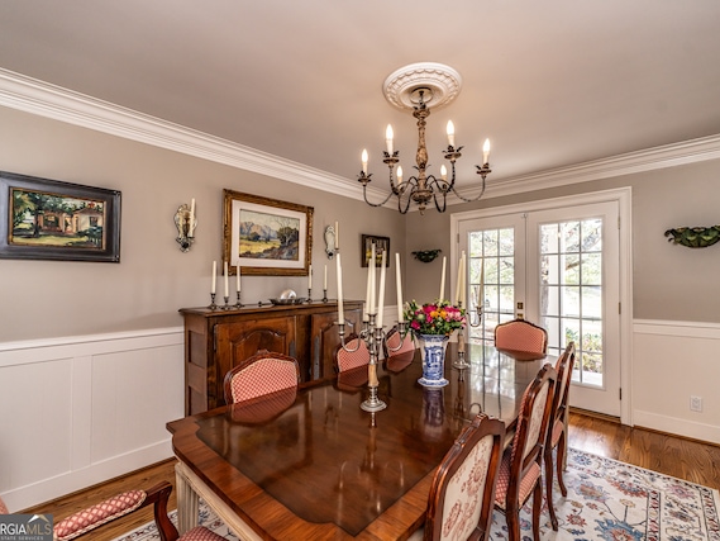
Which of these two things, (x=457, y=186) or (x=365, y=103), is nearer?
(x=365, y=103)

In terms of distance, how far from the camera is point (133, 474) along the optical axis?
2.37 meters

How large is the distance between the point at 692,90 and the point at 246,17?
97.0 inches

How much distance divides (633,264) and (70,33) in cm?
414

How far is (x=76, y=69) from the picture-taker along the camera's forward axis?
73.2 inches

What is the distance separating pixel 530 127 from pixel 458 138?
51 centimetres

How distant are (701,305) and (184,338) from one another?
4132 millimetres

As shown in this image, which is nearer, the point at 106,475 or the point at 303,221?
the point at 106,475

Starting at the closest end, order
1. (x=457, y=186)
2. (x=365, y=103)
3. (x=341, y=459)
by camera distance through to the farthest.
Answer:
1. (x=341, y=459)
2. (x=365, y=103)
3. (x=457, y=186)

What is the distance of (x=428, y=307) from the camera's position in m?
1.83

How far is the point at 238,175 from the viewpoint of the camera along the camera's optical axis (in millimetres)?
2956

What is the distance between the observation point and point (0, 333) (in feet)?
6.43

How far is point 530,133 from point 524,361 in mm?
1695

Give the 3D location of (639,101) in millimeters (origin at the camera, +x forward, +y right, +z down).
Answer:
(2000, 1743, -1047)

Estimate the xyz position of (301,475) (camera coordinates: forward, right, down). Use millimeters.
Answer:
(997, -168, 603)

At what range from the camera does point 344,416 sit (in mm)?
1432

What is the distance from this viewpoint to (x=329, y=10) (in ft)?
4.57

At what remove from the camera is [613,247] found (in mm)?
3020

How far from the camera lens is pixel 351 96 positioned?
2027 mm

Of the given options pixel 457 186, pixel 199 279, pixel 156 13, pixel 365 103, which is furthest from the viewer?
pixel 457 186

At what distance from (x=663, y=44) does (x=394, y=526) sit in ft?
7.37

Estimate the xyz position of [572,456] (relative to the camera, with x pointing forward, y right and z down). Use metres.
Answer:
(2.47, 1.62, 1.42)

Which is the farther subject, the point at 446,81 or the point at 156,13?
the point at 446,81
